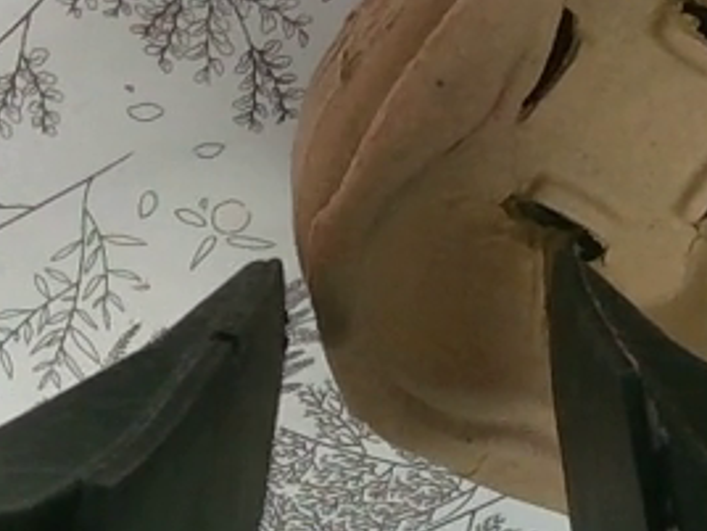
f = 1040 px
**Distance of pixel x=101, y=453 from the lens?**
About 84 mm.

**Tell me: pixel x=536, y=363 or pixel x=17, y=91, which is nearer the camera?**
It's pixel x=536, y=363.

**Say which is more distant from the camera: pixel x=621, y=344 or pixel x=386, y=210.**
I think pixel x=386, y=210.

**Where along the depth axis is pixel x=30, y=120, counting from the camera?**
Roughly 215 mm from the viewpoint.

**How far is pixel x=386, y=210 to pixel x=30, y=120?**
approx 103 mm

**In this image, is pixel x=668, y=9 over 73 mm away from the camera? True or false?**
True

